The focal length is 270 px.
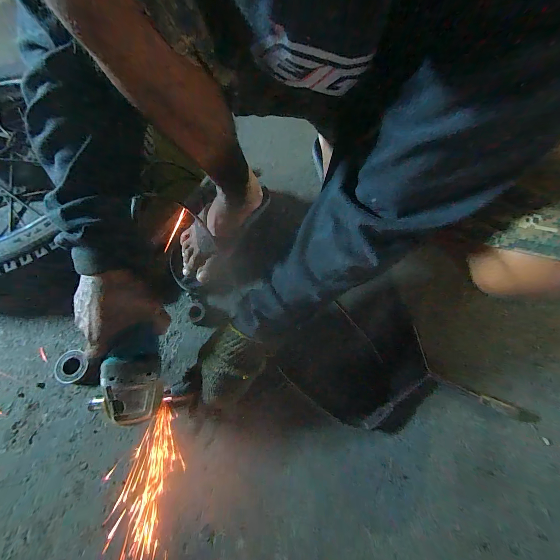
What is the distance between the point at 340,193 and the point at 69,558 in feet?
1.811

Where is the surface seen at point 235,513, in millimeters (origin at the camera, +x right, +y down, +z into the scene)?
(-60, 313, 368)

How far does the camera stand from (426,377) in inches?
16.88

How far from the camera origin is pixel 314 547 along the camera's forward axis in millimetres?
358

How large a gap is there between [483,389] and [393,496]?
207 mm

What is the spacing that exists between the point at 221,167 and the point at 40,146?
0.642 ft

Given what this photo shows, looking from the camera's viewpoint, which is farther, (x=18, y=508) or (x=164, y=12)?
(x=18, y=508)

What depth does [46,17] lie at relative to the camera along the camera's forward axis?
0.717 ft

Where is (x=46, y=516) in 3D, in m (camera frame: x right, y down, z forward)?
(-0.313, 0.317, 0.368)

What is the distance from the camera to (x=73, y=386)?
428mm

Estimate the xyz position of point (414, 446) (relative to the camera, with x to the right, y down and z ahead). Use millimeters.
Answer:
(190, 235, 389)

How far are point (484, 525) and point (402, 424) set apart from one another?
15.4 cm

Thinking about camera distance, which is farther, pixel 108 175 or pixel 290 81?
pixel 108 175

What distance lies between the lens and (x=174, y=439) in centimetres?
38.9

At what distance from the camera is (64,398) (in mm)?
424

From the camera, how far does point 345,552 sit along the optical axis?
35.5 cm

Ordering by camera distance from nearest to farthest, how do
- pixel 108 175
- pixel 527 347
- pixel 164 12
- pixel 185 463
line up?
1. pixel 164 12
2. pixel 108 175
3. pixel 185 463
4. pixel 527 347

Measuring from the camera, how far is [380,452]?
0.387 meters

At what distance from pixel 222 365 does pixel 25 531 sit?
1.149ft

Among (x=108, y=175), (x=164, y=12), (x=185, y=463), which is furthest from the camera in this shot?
(x=185, y=463)

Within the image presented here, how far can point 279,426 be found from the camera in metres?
0.410

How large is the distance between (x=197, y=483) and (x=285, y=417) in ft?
0.480

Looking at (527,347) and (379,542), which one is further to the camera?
(527,347)
